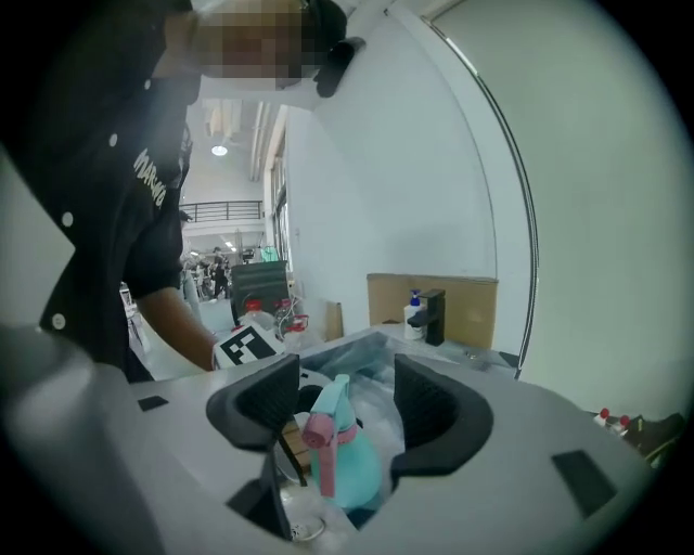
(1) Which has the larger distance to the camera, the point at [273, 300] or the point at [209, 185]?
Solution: The point at [209, 185]
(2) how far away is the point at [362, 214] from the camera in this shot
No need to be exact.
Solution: 0.9m
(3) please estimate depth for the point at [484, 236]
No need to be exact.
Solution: 0.4m
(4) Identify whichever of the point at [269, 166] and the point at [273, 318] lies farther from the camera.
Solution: The point at [269, 166]
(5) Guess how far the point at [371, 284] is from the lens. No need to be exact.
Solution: 0.9m
